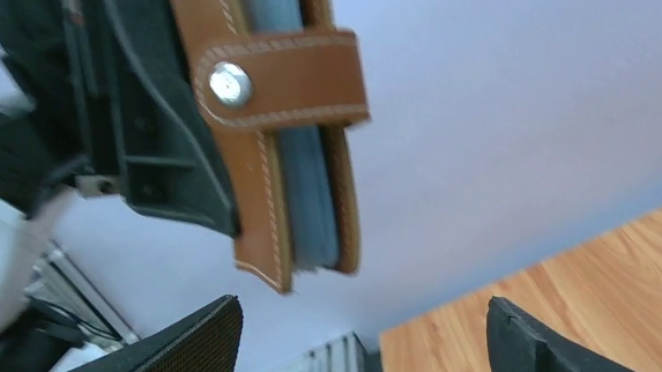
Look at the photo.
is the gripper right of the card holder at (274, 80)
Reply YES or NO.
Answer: YES
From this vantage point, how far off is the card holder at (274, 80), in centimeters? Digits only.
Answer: 11.9
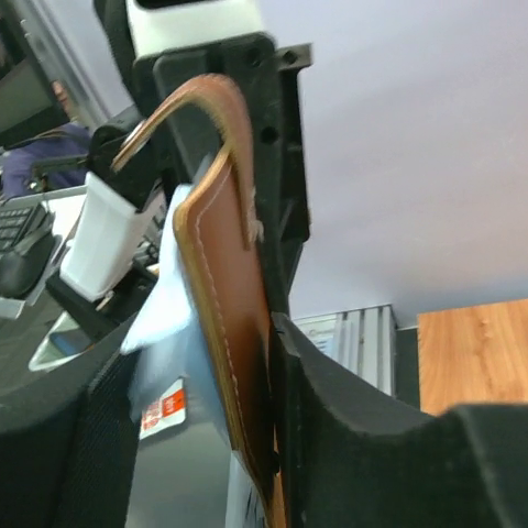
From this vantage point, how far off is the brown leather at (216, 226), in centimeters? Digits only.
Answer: 10.9
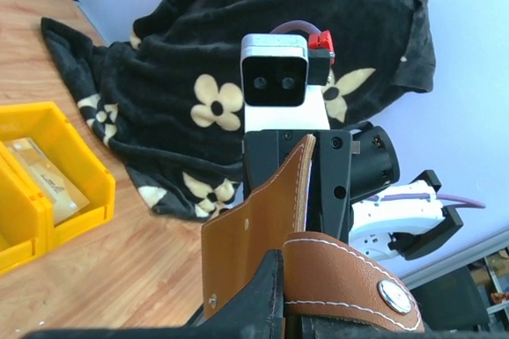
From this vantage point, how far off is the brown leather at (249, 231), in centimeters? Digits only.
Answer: 16.3
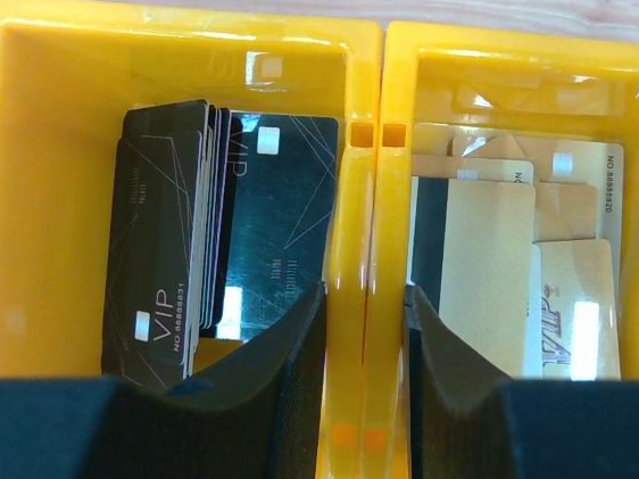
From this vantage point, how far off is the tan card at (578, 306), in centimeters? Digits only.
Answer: 19.9
